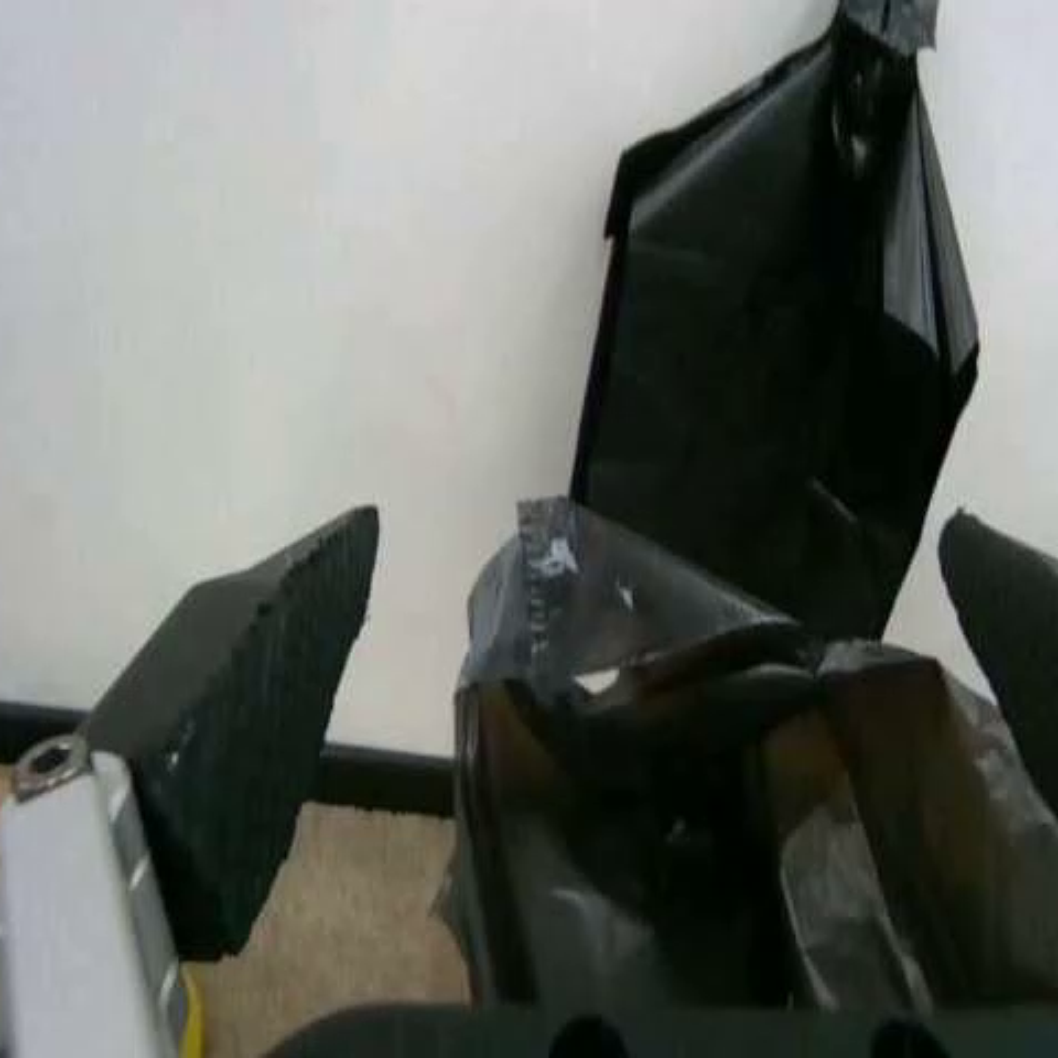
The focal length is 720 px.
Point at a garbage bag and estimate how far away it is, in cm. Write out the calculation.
Position in the image: (785, 353)
Opposite edges: (607, 283), (974, 332)
Size in the image = sqrt((974 - 607)**2 + (332 - 283)**2) = 370 px
True size ~ 24.6 cm
Depth = focal length * true size / size in the image = 720 * 24.6 / 370 = 47.9 cm
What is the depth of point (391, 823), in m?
0.651
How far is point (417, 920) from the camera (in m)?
0.595
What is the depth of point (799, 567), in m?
0.624
